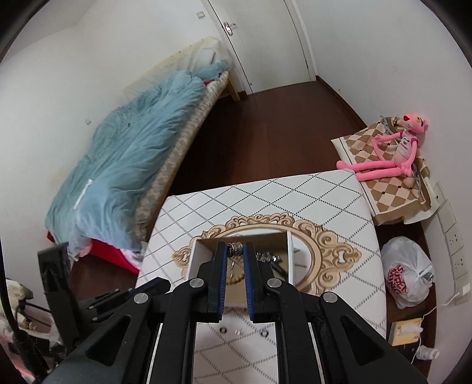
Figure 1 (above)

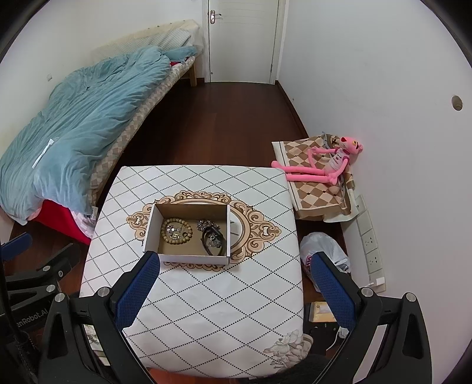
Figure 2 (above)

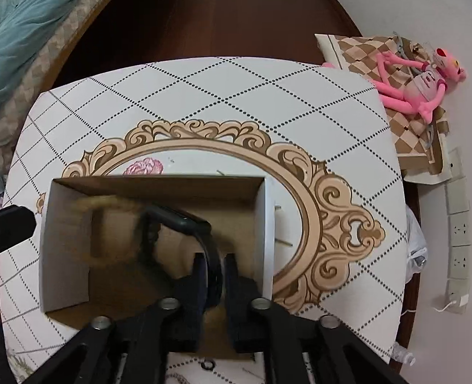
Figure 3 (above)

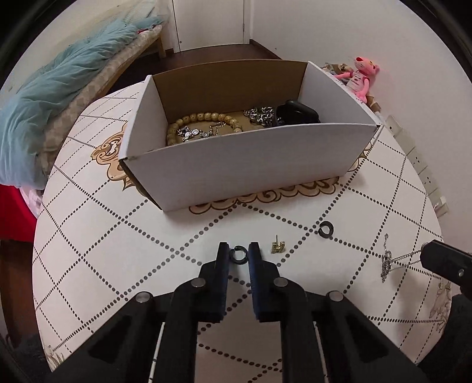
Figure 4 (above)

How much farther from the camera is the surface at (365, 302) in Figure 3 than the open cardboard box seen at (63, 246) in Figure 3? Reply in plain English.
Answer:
The surface at (365, 302) in Figure 3 is farther by 0.033 metres.
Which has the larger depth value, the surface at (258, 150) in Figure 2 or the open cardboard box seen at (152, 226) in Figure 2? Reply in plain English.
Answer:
The farther one is the surface at (258, 150) in Figure 2.
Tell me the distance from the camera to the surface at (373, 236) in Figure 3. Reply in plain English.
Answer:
The surface at (373, 236) in Figure 3 sits about 0.198 metres away.
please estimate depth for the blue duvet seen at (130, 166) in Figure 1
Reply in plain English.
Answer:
I'd estimate 0.601 metres.
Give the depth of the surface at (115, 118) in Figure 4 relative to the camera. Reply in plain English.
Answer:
0.217 metres from the camera.
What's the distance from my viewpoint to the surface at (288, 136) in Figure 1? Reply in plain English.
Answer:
It's 1.292 metres away.
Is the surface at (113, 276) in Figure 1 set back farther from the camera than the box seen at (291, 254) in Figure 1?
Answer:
Yes
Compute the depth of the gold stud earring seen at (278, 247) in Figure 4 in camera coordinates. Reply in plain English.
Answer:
Looks like 0.129 metres.
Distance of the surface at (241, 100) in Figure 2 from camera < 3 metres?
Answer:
Yes
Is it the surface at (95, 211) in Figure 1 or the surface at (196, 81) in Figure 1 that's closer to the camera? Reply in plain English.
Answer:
The surface at (95, 211) in Figure 1 sits closer.
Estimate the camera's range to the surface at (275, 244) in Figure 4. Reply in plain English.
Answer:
About 0.131 metres.
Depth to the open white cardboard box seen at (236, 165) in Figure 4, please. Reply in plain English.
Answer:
0.111 metres, roughly.
